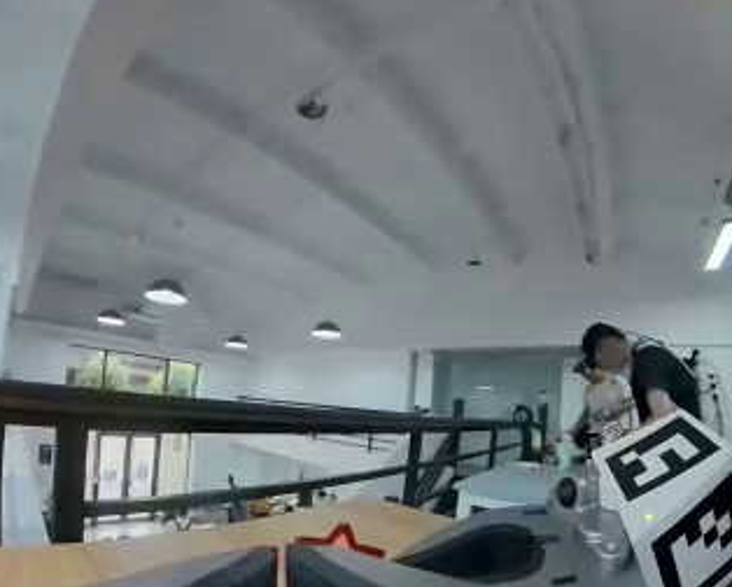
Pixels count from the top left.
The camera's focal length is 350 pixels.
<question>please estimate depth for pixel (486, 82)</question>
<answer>313 cm</answer>
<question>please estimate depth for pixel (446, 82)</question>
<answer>319 cm</answer>
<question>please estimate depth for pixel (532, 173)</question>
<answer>435 cm</answer>
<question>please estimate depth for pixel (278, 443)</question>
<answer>783 cm</answer>
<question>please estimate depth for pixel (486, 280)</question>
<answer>685 cm</answer>
